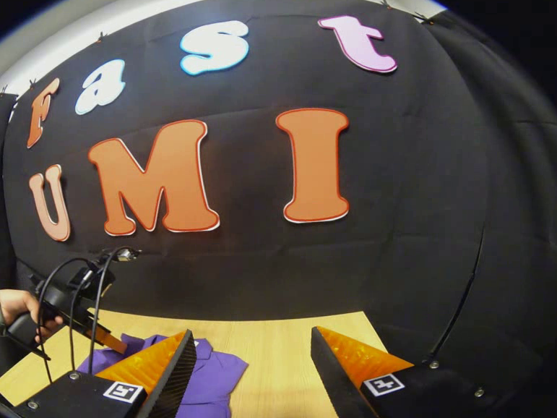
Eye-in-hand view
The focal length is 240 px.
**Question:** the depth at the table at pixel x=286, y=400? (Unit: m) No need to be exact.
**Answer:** Around 0.33 m.

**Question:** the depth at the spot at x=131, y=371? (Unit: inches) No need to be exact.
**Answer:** Around 3 in.

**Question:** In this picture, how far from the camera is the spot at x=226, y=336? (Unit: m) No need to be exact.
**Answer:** Around 0.58 m.

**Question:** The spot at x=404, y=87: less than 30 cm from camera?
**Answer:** No.

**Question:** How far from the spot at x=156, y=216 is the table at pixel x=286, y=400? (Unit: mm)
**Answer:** Around 581 mm.

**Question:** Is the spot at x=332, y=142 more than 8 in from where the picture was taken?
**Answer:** Yes.

